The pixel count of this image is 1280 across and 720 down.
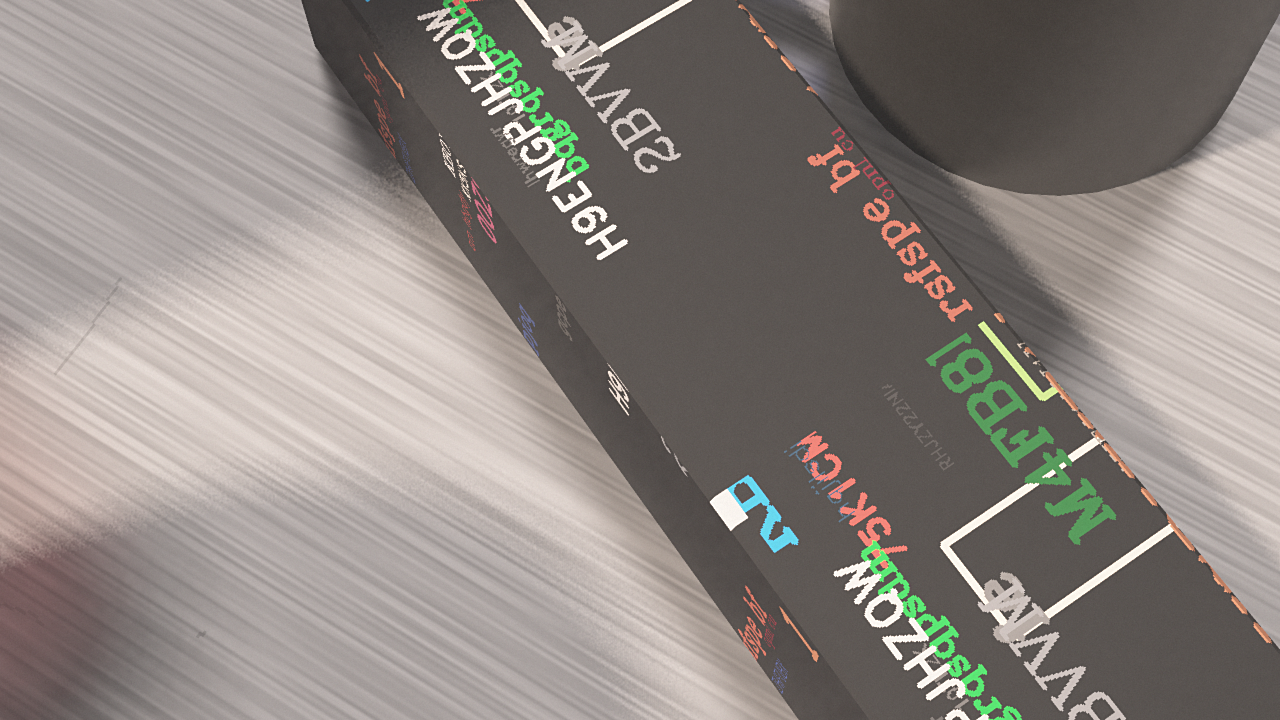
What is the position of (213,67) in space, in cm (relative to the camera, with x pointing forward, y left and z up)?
(29.3, 6.7, 4.6)

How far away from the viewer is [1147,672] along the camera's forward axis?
0.712 ft

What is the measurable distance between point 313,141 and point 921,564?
12.1 centimetres

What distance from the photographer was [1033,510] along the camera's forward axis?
22.5 centimetres

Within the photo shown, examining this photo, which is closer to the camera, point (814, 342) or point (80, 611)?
point (814, 342)

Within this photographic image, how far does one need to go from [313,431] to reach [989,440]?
9.8cm

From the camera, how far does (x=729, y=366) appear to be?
0.232 meters

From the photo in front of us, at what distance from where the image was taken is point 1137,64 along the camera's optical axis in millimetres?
250

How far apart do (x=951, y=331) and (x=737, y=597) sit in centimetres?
4.4

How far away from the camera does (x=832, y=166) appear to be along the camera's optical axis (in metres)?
0.244

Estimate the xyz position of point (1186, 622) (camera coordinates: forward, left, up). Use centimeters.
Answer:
(21.9, -6.4, -3.1)

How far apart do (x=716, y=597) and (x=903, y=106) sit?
3.13 inches

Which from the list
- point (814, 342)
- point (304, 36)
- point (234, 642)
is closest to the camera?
point (814, 342)

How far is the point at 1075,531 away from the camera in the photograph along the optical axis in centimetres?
22.4

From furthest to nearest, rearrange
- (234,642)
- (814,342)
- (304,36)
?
(304,36) > (234,642) > (814,342)

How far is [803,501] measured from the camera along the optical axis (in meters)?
0.225

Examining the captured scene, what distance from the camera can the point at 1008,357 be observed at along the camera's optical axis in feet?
0.764

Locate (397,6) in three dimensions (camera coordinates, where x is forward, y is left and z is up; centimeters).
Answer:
(25.4, 3.3, 4.8)

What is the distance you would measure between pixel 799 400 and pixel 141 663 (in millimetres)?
98

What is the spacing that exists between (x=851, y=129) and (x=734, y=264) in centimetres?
5.9

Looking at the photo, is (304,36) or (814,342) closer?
(814,342)

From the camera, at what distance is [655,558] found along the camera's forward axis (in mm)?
261
